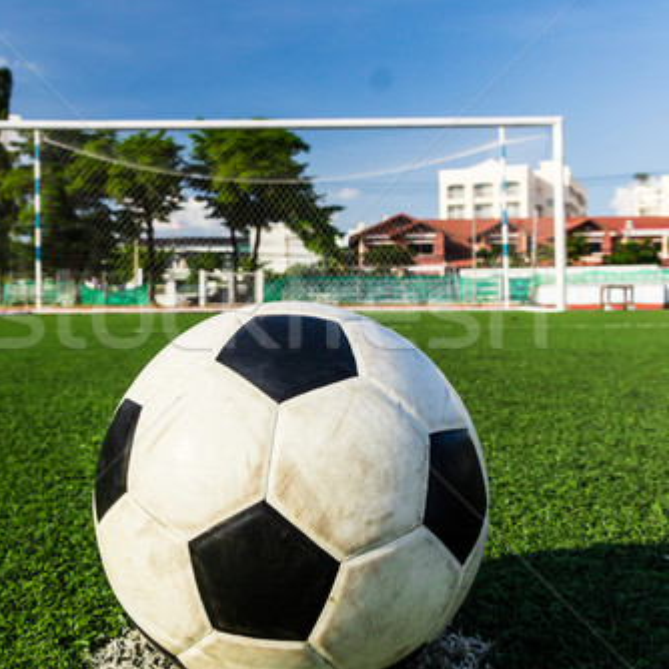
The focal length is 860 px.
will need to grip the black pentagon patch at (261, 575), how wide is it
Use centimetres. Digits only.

7.7

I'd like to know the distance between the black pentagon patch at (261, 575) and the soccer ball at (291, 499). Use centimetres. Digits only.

4.4

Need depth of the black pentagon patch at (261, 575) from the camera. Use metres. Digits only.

0.459

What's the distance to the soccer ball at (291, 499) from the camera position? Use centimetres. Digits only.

46.0

